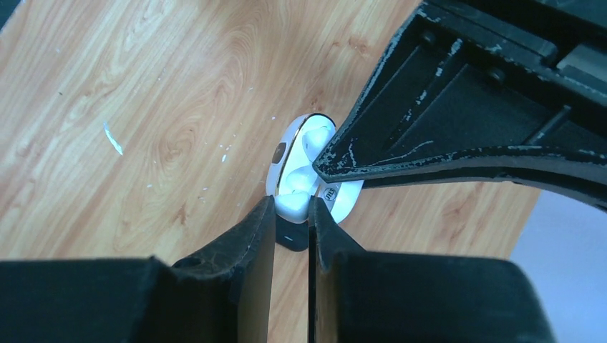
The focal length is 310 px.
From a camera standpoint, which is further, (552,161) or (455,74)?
(455,74)

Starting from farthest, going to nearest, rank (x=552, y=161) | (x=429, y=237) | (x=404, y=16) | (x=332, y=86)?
(x=429, y=237), (x=404, y=16), (x=332, y=86), (x=552, y=161)

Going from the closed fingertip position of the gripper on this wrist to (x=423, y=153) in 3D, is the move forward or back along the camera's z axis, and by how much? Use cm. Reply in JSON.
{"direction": "back", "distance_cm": 3.0}

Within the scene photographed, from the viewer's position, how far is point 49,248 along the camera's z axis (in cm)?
28.5

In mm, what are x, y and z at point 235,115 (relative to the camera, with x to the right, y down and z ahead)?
(-69, -59, 331)

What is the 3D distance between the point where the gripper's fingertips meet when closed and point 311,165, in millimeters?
23

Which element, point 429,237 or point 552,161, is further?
point 429,237

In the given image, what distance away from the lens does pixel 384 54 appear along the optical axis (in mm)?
123

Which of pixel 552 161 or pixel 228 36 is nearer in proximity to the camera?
pixel 552 161

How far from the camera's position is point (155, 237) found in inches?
12.48

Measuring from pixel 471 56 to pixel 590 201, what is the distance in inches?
2.96

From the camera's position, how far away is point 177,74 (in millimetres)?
306

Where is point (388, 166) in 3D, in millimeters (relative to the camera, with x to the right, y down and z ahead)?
(36, -1, 126)

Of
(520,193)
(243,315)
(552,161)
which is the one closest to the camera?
(243,315)

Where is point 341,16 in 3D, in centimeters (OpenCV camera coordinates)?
(4.8, -18.1, 36.0)

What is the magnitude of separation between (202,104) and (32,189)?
170 millimetres

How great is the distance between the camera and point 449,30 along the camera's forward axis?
107 millimetres

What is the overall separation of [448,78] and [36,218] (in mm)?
349

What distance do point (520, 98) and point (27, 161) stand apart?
0.361 m

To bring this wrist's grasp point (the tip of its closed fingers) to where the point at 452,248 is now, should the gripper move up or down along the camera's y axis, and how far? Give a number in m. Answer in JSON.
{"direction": "down", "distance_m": 0.102}

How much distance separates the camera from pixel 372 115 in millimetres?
134

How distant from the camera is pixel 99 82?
28.4cm

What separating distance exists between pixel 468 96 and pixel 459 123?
0.010m

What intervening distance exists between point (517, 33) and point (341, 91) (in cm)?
28.2

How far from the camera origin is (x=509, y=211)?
1.646 feet

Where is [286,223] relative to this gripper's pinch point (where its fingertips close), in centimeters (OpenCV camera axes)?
(-0.9, 4.1, 19.2)

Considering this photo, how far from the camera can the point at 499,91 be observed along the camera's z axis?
4.20 inches
